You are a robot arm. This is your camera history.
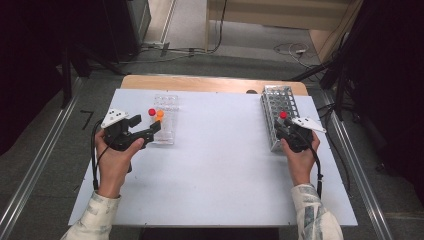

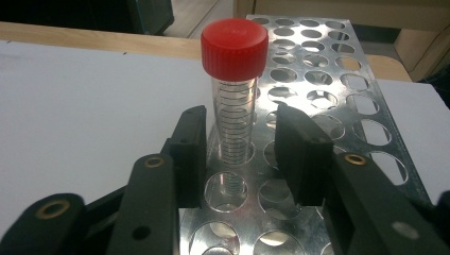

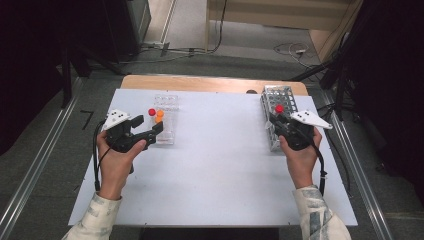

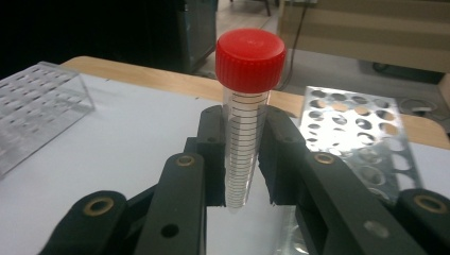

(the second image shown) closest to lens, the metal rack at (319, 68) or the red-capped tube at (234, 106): red-capped tube
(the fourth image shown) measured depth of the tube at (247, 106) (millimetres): 76
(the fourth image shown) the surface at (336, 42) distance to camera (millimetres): 1283
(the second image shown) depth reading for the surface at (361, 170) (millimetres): 64
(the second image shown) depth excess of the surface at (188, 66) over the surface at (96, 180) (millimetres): 118
